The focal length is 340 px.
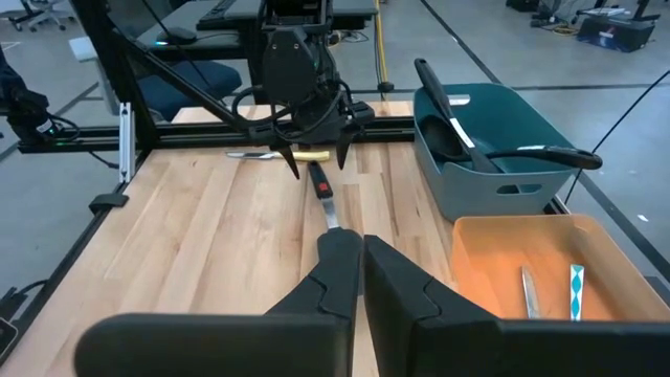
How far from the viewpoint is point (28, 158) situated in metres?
2.177

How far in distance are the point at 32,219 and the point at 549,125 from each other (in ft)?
7.442

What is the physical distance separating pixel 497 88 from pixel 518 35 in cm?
401.1

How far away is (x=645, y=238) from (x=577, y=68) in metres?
2.160

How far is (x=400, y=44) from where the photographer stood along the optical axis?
370.0cm

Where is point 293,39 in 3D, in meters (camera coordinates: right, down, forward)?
(-0.041, -0.162, 0.362)

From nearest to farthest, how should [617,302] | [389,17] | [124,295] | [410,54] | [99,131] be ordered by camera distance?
[617,302] < [124,295] < [99,131] < [410,54] < [389,17]

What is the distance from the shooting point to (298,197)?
58.5cm

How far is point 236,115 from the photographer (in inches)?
26.36

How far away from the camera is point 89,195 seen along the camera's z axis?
187.8cm

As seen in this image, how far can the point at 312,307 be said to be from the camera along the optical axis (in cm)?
6.1

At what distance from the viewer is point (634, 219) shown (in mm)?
1663

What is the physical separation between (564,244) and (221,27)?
1.110 meters

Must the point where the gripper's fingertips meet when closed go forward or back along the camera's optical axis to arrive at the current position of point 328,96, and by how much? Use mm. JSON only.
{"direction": "forward", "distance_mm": 327}

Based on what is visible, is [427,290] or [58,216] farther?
[58,216]

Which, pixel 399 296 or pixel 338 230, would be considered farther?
pixel 338 230

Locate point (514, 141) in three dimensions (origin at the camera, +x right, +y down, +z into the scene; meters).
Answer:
(0.323, -0.087, 0.597)

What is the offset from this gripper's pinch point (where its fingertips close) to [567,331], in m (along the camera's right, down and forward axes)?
(0.015, -0.003, -0.073)

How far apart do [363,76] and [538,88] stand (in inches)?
57.62

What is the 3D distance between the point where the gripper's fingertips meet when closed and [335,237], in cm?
39.4

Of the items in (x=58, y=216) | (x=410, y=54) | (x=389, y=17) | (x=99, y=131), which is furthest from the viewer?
(x=389, y=17)

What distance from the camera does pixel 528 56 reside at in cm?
333.5

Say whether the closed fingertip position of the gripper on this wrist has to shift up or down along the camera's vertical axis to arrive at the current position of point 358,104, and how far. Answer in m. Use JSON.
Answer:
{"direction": "up", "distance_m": 0.148}

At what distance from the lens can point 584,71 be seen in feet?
9.872

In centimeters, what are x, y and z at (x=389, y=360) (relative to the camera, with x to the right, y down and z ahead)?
(1.2, 3.6, 7.2)

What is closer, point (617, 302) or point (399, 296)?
point (399, 296)

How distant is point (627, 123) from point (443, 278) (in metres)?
2.749
